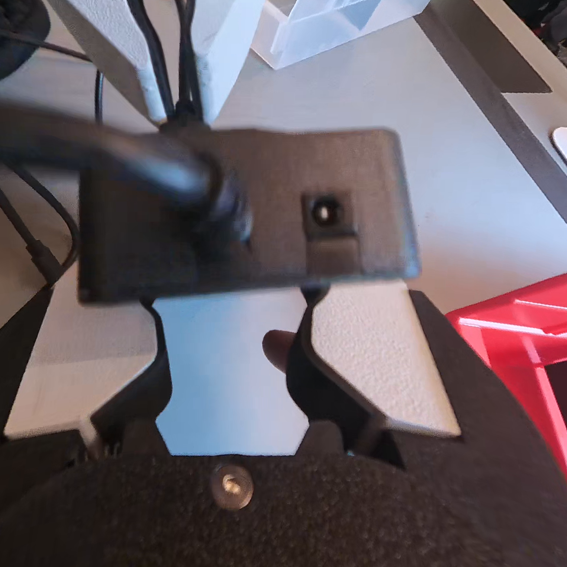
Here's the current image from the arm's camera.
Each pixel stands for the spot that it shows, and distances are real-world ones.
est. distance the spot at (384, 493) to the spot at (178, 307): 167 mm.
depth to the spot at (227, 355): 203 mm.
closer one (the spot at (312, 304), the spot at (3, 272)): The spot at (312, 304).
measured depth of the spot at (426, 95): 367 mm.
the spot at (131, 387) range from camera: 66 mm.
